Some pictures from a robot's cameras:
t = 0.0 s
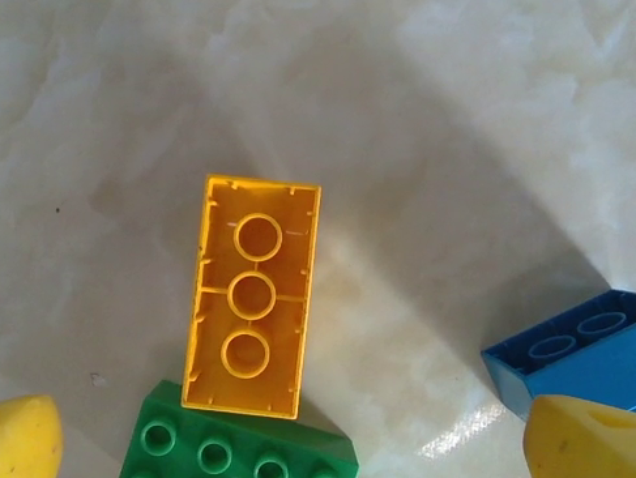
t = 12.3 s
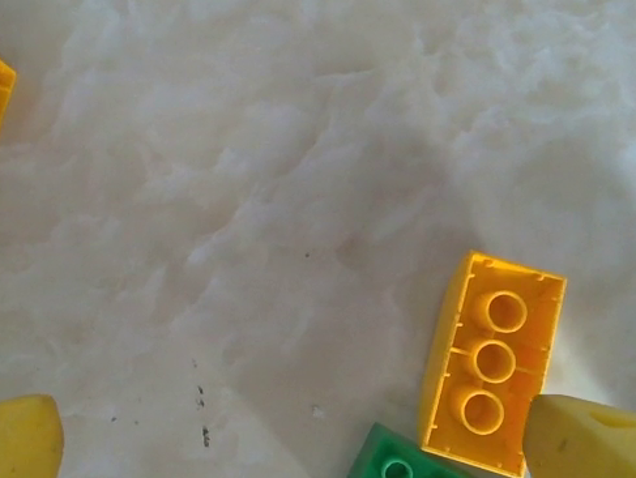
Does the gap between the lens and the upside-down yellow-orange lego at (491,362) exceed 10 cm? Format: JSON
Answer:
{"estimate": true}
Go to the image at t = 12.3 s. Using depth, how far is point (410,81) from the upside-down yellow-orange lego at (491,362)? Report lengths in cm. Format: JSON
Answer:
{"estimate_cm": 10.7}
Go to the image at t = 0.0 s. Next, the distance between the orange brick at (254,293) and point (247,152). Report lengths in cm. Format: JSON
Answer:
{"estimate_cm": 4.7}
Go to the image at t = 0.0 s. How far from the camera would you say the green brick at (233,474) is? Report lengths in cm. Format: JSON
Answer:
{"estimate_cm": 14.1}
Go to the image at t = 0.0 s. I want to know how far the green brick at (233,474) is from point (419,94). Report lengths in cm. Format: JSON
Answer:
{"estimate_cm": 12.7}
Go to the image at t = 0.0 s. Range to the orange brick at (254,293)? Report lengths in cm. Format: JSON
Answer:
{"estimate_cm": 14.3}
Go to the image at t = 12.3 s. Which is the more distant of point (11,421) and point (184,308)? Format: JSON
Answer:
{"estimate": "point (184,308)"}
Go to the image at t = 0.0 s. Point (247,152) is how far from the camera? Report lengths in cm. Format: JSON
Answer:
{"estimate_cm": 16.3}
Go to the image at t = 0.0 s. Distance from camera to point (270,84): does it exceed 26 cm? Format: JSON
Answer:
{"estimate": false}
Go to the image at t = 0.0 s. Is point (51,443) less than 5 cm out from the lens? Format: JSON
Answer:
{"estimate": false}
